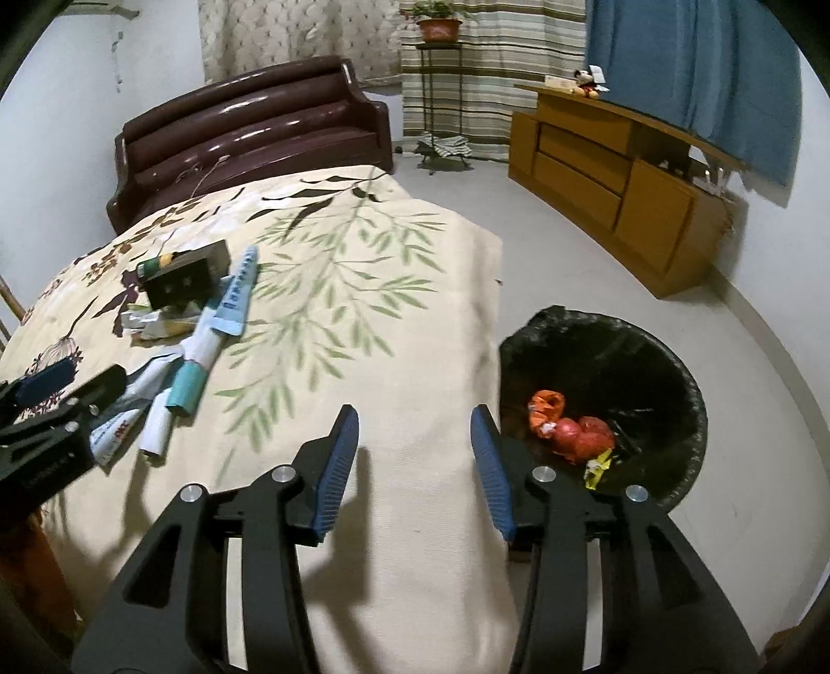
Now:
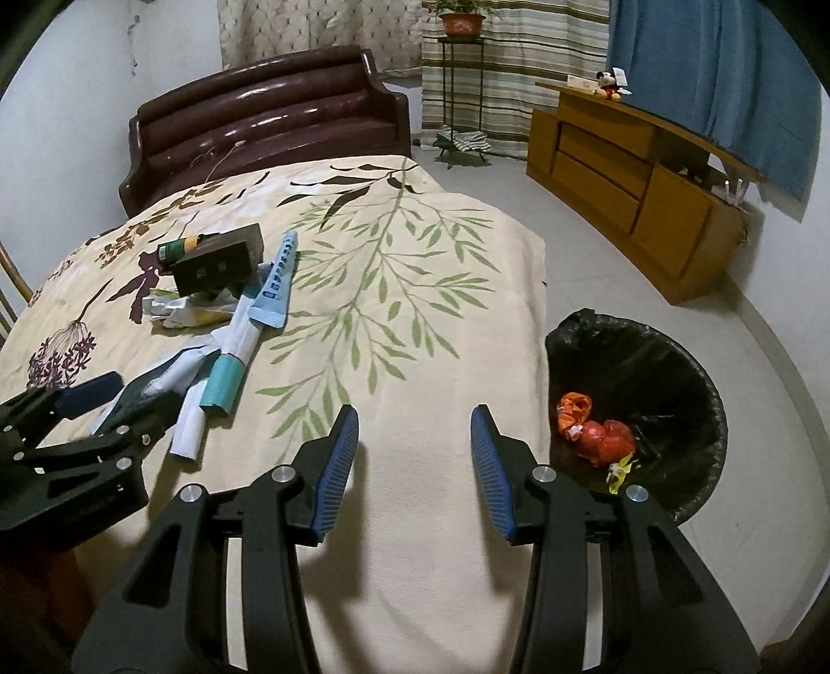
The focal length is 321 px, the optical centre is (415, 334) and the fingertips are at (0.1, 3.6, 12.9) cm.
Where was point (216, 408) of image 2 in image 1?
[179, 408]
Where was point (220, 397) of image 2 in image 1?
[182, 398]
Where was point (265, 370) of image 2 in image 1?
[224, 374]
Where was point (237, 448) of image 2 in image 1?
[198, 443]
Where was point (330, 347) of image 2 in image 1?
[280, 351]
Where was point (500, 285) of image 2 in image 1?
[443, 285]
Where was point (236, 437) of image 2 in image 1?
[197, 434]
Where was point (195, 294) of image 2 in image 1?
[167, 307]
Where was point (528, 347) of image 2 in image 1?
[466, 343]
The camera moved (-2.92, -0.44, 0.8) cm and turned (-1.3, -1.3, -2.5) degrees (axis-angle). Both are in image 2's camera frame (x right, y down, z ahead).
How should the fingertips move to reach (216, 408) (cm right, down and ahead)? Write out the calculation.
Match in image 1: (179, 408)
Lens distortion: too large to triangulate
Depth by eye ≈ 13.1 cm
Right of the camera ≈ -9.7 cm
Down from the camera ≈ 3.6 cm
From the fingertips = (right, down, depth) − fingertips = (-9.7, 3.6, 13.1) − (0.1, 3.6, 12.9) = (-9.8, 0.0, 0.2) cm
Between the fingers? no
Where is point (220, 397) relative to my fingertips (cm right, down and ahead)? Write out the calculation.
Match in image 1: (182, 398)
Lens distortion: too large to triangulate
Depth by eye ≈ 13.3 cm
Right of the camera ≈ -9.5 cm
Down from the camera ≈ 3.0 cm
From the fingertips = (right, down, depth) − fingertips = (-9.5, 3.0, 13.3) − (0.1, 3.6, 12.9) = (-9.6, -0.6, 0.4) cm
Between the fingers? no
